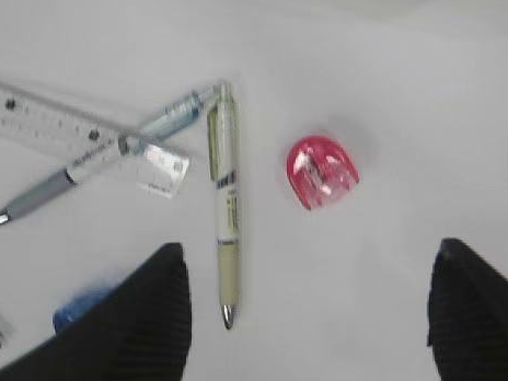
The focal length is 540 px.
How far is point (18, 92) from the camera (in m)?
0.307
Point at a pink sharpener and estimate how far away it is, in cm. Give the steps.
Position in the image: (322, 172)
Endpoints: (302, 139), (336, 199)
Size in pixels = √((336 − 302)² + (199 − 139)²) = 69 px
Physical size ≈ 4.1 cm
Distance = focal length × physical size / size in pixels = 540 × 4.1 / 69 = 32.1 cm
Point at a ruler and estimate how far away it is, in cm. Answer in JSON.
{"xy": [65, 131], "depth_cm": 30.6}
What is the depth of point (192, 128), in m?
0.314
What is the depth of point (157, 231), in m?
0.317
